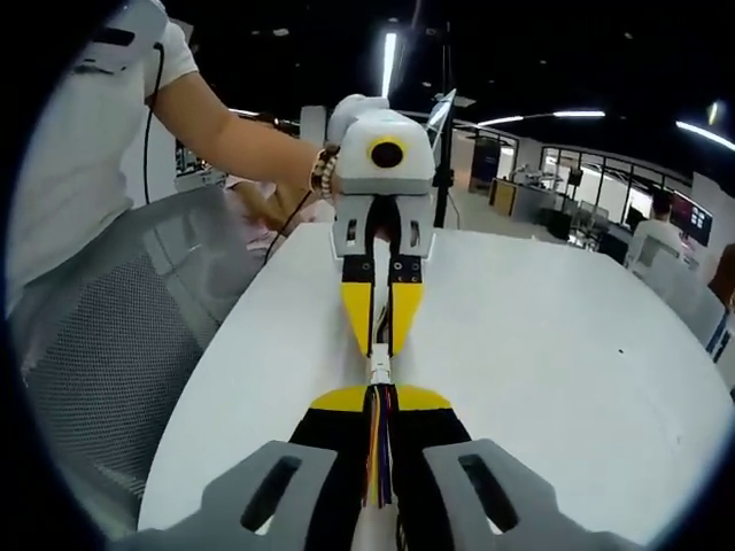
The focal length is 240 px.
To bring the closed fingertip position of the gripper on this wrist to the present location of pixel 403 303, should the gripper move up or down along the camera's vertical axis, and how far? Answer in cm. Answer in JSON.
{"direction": "up", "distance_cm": 4.0}

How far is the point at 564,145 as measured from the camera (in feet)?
12.86

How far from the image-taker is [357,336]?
15.0 centimetres

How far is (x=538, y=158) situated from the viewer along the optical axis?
15.385 feet

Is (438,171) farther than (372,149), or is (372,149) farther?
(438,171)

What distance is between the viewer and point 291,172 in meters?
0.27

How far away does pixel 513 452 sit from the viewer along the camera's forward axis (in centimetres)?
14.1

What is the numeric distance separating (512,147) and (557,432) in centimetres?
648.4

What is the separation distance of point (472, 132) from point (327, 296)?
19.965ft

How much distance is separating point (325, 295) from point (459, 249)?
1.084ft

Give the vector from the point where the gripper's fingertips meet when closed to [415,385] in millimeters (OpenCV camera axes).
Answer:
(26, 45, 84)

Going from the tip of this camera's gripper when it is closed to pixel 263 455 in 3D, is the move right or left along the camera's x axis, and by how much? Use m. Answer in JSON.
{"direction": "left", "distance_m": 0.043}

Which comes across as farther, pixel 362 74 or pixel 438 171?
pixel 362 74

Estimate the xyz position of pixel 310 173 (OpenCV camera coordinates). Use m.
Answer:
(-0.077, -0.123, 0.259)

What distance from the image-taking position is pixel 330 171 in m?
0.24

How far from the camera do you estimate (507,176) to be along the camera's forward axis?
16.285ft

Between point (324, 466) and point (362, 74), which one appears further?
point (362, 74)

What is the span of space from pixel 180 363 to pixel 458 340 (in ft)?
1.09

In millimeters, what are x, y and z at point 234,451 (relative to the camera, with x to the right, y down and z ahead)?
(-112, 137, 132)

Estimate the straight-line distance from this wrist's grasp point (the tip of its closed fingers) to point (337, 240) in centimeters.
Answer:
10.7

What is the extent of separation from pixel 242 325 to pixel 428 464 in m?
0.28

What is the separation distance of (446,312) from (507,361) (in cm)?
10.7

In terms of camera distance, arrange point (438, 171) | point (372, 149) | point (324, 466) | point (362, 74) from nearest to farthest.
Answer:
point (324, 466)
point (372, 149)
point (438, 171)
point (362, 74)

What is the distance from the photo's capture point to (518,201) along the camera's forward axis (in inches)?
159.33

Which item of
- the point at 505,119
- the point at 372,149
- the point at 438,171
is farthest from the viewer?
the point at 505,119

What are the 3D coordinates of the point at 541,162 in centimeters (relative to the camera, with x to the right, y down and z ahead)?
(430.4, -303.9, 470.4)

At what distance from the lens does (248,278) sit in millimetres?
360
